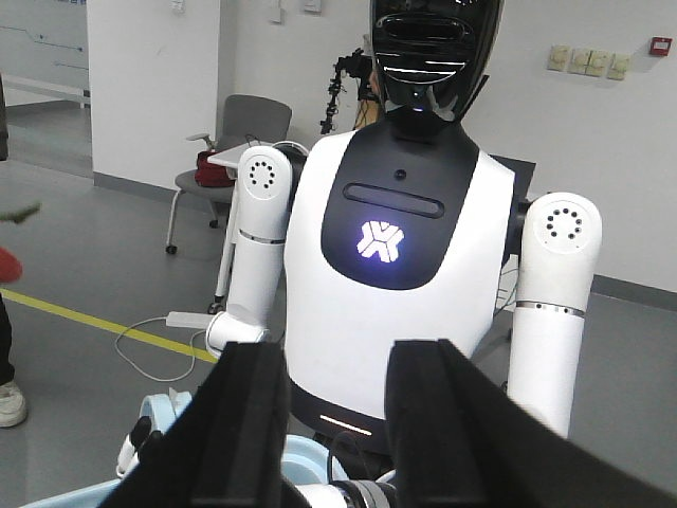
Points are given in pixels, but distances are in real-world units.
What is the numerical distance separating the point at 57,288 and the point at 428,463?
2.980 metres

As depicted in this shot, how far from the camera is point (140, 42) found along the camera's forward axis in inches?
144.34

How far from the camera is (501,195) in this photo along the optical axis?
683mm

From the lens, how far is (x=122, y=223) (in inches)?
140.06

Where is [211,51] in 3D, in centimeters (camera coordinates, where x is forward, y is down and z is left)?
(350.6, -123.8, 84.4)

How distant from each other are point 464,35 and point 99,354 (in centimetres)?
210.7

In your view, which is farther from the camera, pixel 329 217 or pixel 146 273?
pixel 146 273

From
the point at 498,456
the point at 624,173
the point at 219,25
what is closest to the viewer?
the point at 498,456

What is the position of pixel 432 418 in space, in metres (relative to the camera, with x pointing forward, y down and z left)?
(0.093, 0.033, -0.017)

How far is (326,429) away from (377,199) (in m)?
0.345

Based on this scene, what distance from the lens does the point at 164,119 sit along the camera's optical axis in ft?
12.453

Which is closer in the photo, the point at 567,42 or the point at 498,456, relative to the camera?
the point at 498,456

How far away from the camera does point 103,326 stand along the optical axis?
7.889ft

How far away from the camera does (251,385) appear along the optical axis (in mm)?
99

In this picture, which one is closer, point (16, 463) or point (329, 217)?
point (329, 217)

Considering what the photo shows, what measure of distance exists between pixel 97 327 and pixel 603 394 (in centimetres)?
232.8

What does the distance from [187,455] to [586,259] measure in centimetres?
67.9

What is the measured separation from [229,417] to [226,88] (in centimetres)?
382.8

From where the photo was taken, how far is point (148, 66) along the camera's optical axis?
12.140 ft

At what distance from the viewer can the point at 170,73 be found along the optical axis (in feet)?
12.005

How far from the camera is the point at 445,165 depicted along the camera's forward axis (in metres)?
0.697

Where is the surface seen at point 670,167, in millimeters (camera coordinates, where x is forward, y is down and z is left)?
(3107, -404, -1976)

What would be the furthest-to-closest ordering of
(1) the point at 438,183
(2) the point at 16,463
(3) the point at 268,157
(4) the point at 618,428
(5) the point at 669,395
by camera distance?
(5) the point at 669,395
(4) the point at 618,428
(2) the point at 16,463
(3) the point at 268,157
(1) the point at 438,183
